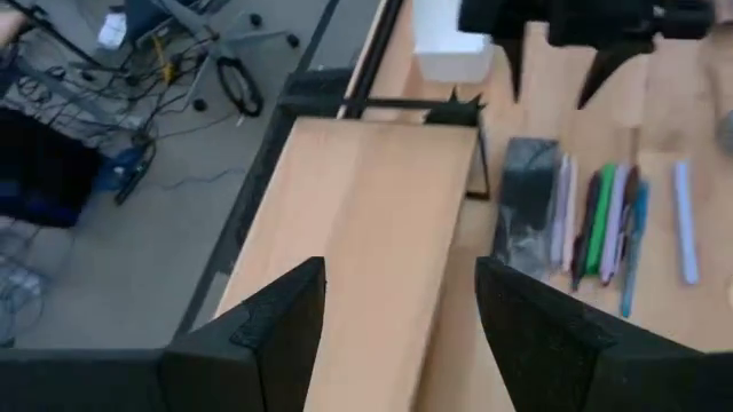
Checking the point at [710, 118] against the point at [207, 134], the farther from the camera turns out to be the point at [207, 134].
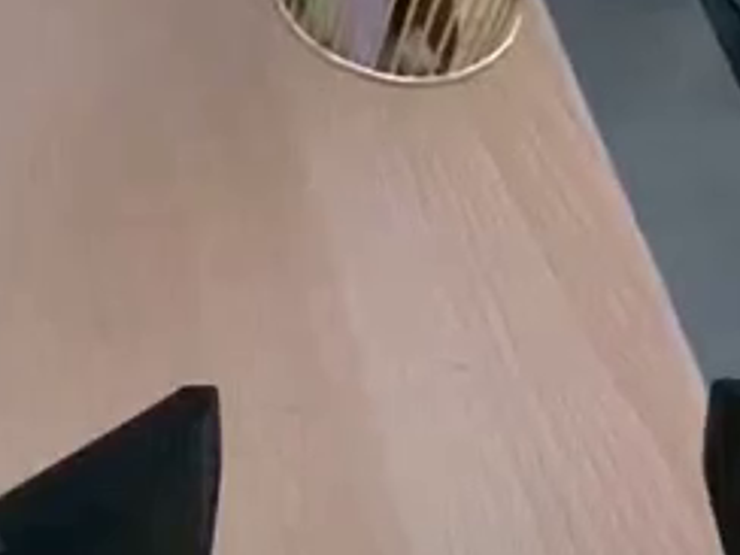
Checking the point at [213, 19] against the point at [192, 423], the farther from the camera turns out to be the point at [213, 19].
